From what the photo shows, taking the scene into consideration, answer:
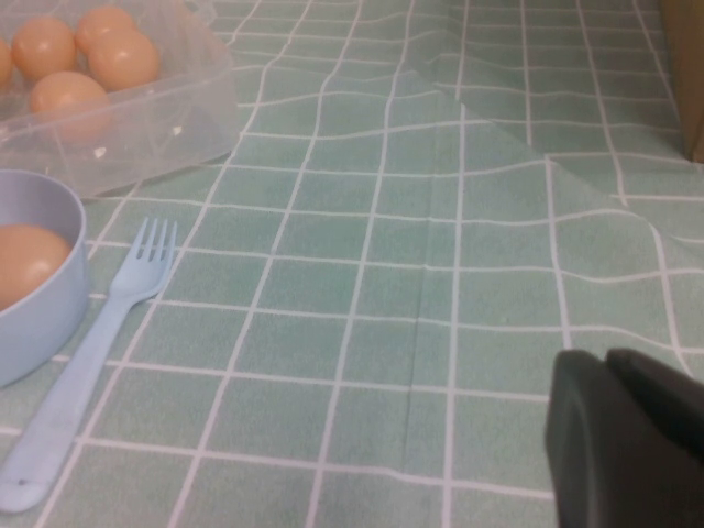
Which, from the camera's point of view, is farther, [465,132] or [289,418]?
[465,132]

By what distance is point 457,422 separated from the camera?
0.26 metres

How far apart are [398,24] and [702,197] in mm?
294

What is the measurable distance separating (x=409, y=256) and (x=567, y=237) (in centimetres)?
8.0

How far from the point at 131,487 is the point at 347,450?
0.268 feet

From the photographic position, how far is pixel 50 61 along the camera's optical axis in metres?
0.44

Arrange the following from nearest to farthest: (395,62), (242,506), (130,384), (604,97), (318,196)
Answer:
(242,506) → (130,384) → (318,196) → (604,97) → (395,62)

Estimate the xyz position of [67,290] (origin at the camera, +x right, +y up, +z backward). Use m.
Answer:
(-0.121, -0.009, -0.295)

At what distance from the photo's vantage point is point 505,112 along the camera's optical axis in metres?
0.45

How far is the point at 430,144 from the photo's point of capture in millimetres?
418

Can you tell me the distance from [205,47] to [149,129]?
0.242 ft

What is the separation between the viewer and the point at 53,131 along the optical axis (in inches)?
14.26

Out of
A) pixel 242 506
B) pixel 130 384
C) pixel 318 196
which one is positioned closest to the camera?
pixel 242 506

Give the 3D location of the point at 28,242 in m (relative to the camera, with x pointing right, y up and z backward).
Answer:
(-0.143, 0.013, -0.305)

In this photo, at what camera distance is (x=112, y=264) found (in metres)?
0.35

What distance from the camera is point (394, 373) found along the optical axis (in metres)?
0.28

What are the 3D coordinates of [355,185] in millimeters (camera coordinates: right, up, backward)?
(8, 51, -392)

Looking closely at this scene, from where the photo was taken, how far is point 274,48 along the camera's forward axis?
541 mm

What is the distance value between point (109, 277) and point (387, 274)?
14.3cm

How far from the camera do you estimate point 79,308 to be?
1.018 ft

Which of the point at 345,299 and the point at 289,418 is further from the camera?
the point at 345,299

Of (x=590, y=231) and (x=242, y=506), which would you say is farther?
(x=590, y=231)

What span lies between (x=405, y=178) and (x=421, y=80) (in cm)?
12.2
